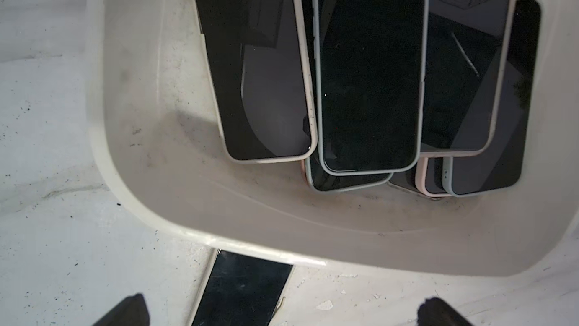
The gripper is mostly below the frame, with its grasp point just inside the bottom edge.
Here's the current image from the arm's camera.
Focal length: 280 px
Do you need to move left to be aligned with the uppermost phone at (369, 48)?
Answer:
No
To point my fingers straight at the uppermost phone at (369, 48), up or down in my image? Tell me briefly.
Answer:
That's a move up.
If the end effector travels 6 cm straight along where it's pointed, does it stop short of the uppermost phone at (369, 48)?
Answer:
Yes
